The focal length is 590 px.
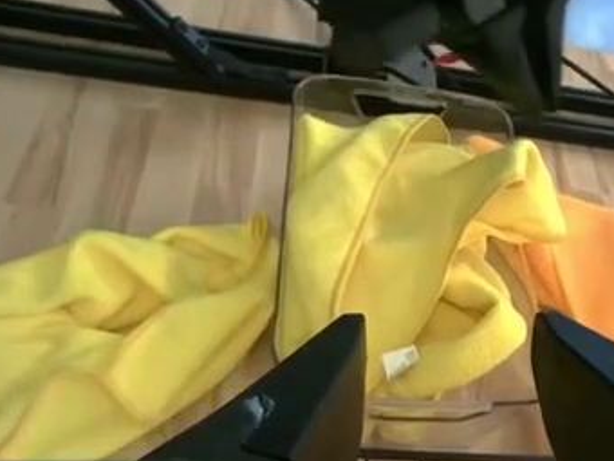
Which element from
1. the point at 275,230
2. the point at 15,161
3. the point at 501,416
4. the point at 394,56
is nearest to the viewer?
the point at 394,56

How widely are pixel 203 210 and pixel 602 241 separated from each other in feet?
1.103

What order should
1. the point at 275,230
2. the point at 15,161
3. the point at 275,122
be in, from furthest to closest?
the point at 275,122
the point at 15,161
the point at 275,230

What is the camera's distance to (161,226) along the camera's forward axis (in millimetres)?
476

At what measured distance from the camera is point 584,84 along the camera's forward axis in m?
0.640

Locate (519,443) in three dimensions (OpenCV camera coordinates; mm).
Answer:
(147, 149, 390)

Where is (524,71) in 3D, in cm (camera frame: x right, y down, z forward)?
(11.5, -8.4, 29.8)

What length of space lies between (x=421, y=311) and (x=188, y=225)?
216 mm

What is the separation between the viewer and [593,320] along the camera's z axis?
0.423 m

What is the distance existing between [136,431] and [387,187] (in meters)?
0.210

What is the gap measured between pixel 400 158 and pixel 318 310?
10.8cm

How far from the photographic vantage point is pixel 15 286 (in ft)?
1.300

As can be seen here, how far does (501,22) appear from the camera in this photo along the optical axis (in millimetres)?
275

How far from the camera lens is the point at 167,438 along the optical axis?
1.242 feet

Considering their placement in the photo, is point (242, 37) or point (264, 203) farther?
point (242, 37)

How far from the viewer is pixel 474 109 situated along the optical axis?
55.5 cm

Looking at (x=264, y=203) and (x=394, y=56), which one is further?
(x=264, y=203)

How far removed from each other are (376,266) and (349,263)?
0.060 feet

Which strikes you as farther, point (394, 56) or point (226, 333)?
point (226, 333)

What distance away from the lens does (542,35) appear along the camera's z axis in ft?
0.967

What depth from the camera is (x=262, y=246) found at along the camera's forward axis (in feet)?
1.446

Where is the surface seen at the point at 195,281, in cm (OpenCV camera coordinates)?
(-7.3, 3.4, 41.8)

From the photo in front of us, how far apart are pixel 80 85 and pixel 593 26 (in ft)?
7.611
